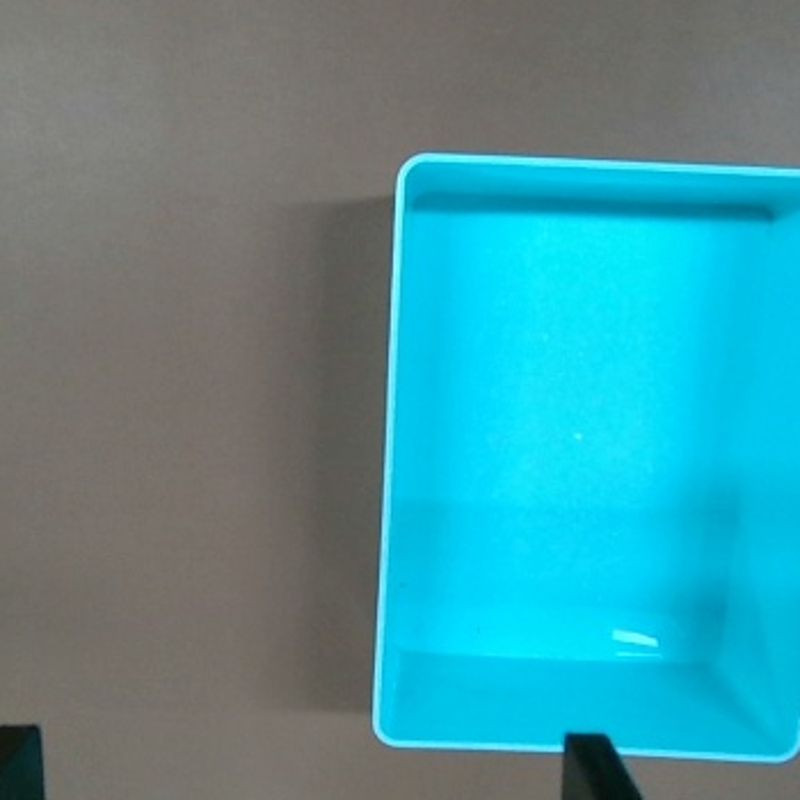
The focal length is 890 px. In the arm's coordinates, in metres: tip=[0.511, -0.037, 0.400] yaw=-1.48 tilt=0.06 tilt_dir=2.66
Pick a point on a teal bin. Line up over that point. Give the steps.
Teal bin: pixel (625, 341)
Where the gripper would land: (365, 419)
Error right in the picture ≈ 0.159 m
Error up in the picture ≈ 0.048 m
Picture right, in the arm's axes = (cos(yaw), sin(yaw)) = (cos(-1.48), sin(-1.48)) = (0.091, -0.996)
Picture up, in the arm's axes = (-sin(yaw), cos(yaw)) = (0.996, 0.091)
Move = error right × picture right + error up × picture up = 0.159 × (0.091, -0.996) + 0.048 × (0.996, 0.091) = (0.062, -0.154) m
Goal = tip + move = (0.511, -0.037) + (0.062, -0.154) = (0.573, -0.191) m
Length of the move = √(0.062² + (-0.154)²) = 0.166 m
Already lined up (within 0.02 m)? 0.166 ≥ 0.02, so no
